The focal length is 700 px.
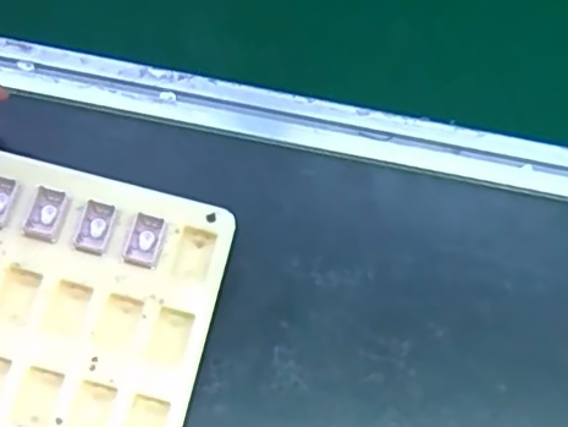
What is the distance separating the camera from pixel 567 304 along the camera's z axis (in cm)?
48.5

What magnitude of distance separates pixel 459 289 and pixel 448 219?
0.168ft

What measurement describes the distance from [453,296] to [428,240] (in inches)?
1.66

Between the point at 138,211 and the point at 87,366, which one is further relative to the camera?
the point at 138,211

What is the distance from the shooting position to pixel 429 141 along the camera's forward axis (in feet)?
1.72

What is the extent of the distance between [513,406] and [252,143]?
244 mm

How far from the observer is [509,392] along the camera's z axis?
0.45 meters

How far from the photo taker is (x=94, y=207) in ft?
1.41

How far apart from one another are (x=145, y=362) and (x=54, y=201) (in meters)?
0.12

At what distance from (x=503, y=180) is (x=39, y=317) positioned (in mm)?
336

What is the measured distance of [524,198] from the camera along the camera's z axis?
516mm

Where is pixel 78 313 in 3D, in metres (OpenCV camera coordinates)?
(-0.124, 0.061, 0.407)

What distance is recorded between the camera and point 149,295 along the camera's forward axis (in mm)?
416

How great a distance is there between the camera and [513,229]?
1.649ft

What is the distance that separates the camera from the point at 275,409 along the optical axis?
1.391ft

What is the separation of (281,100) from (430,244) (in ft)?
0.48

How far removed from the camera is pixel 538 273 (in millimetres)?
491

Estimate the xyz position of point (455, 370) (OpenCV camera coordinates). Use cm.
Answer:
(10.8, 10.2, 45.0)

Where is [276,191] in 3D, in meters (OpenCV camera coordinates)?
(-0.006, -0.013, 0.482)
